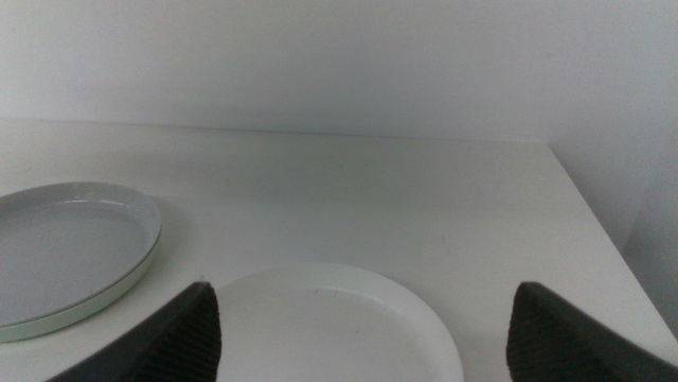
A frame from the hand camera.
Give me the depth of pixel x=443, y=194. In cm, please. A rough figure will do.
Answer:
51 cm.
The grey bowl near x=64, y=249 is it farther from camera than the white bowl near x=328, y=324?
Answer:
Yes.
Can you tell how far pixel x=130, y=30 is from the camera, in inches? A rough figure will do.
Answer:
23 in.
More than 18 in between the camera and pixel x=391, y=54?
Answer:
Yes.
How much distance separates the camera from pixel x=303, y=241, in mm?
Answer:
429 mm.
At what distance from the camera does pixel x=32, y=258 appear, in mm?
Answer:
392 mm.
